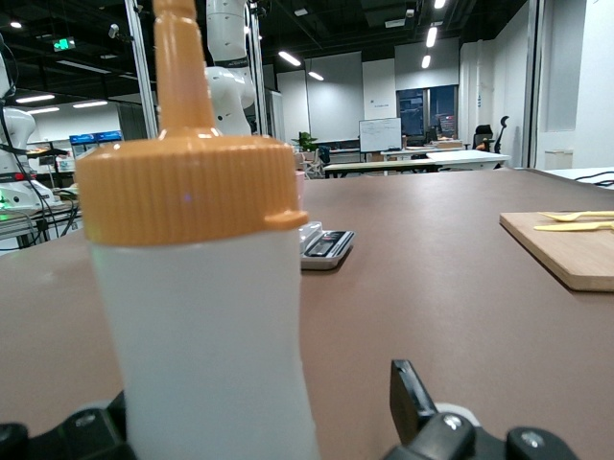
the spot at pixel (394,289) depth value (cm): 39.7
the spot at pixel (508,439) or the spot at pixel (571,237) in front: spot at pixel (508,439)
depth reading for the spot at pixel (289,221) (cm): 7.8
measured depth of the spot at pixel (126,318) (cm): 7.5
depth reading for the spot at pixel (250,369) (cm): 8.0
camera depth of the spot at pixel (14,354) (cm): 31.7
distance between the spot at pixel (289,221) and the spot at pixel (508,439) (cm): 8.2
